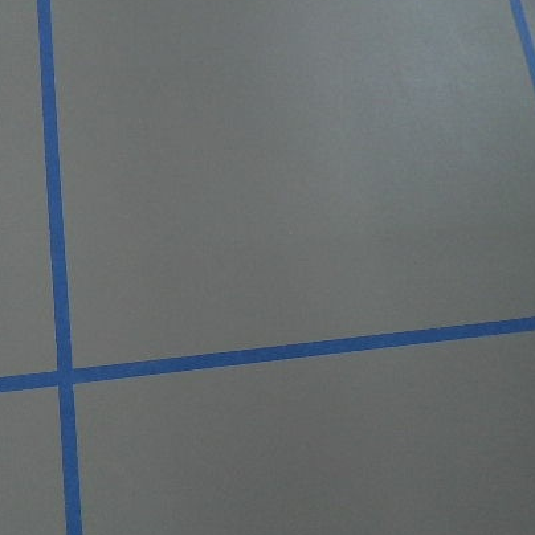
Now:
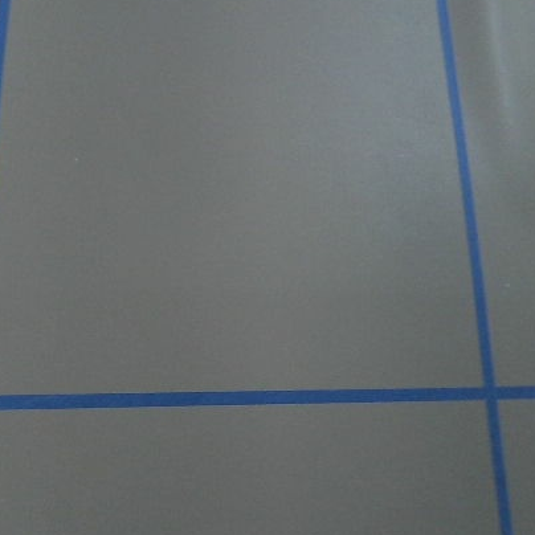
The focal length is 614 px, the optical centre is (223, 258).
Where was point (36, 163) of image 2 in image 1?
[105, 128]
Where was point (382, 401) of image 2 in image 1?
[489, 334]
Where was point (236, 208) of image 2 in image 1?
[313, 153]
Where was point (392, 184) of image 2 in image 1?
[469, 112]
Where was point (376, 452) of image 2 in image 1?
[491, 386]
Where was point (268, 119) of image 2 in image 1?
[333, 59]
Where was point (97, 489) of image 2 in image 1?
[214, 451]
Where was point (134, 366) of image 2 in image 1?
[233, 323]
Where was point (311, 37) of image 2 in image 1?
out of view
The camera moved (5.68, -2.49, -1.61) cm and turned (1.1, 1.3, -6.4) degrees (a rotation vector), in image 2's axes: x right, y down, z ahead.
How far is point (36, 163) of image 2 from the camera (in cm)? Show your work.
Same point in image 1: (105, 128)
Lens distortion: small
With the camera's turn undone = (105, 128) rotated by (-1.1, -1.3, 6.4) degrees = (106, 127)
Disparity in x = 106 − 36 = 70 px
Pixels from centre = 106 − 223 = -117 px
Depth = (focal length × move right − pixels from centre × move ahead) ÷ disparity = (614 × 5.68 − (-117) × (-1.61)) ÷ 70 = (3487.52 − 188.37) ÷ 70 = 3299.15 ÷ 70 = 47.1 cm
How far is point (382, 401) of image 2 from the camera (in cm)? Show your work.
Same point in image 1: (489, 334)
Lens distortion: small
With the camera's turn undone = (489, 334) rotated by (-1.1, -1.3, 6.4) degrees = (463, 373)
Disparity in x = 463 − 382 = 81 px
Pixels from centre = 463 − 223 = 240 px
Depth = (focal length × move right − pixels from centre × move ahead) ÷ disparity = (614 × 5.68 − 240 × (-1.61)) ÷ 81 = (3487.52 − (-386.4)) ÷ 81 = 3873.92 ÷ 81 = 47.8 cm
